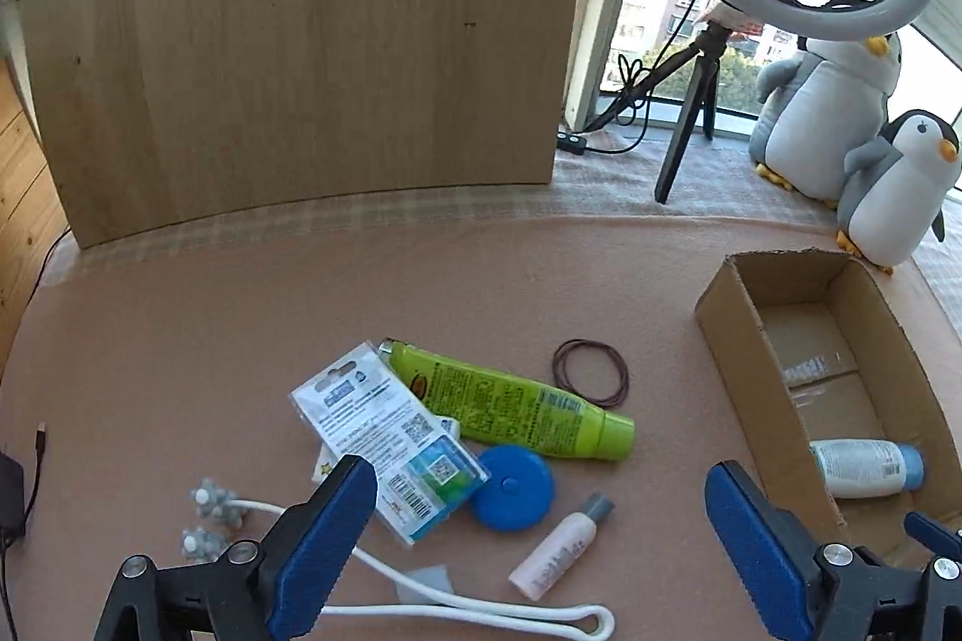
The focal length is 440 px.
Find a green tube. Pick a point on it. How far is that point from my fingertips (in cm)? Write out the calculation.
Where the fingertips would meet: pixel (539, 448), depth ≈ 13.1 cm
Green tube: pixel (511, 402), depth ≈ 25.4 cm
Ahead = object depth - fingertip depth = 25.4 - 13.1 = 12.3 cm
Right of the fingertips ≈ -1.7 cm
Down from the fingertips ≈ 0.5 cm
Distance = sqrt(ahead^2 + right^2 + down^2) = sqrt(12.3^2 + (-1.7)^2 + 0.5^2) = 12.4 cm
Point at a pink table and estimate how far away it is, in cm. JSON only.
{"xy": [254, 306], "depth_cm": 28.2}
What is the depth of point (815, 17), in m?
0.255
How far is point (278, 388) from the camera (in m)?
0.252
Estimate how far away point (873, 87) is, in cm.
35.1
